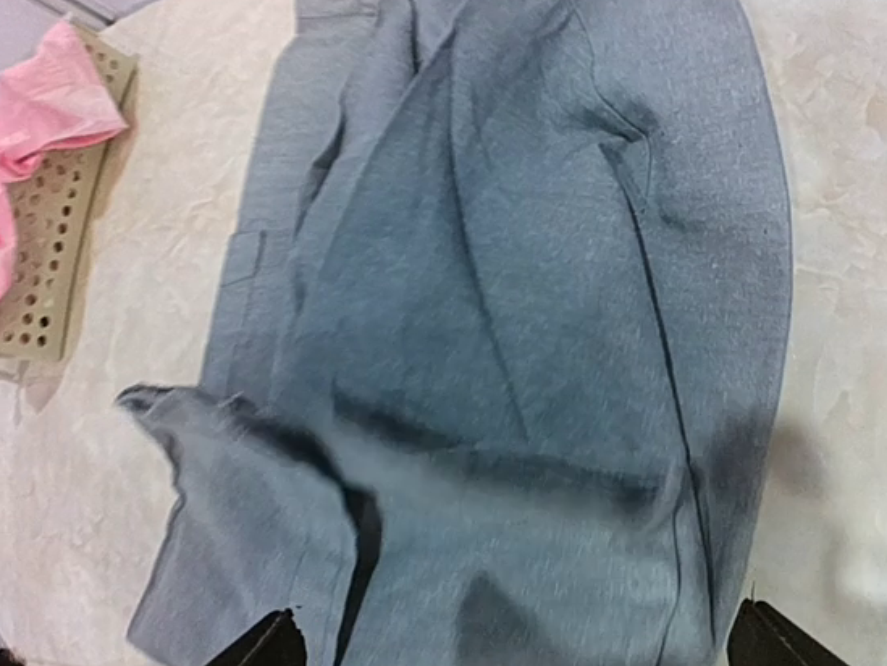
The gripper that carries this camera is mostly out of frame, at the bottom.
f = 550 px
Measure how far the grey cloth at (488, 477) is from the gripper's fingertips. It measures 82 mm.
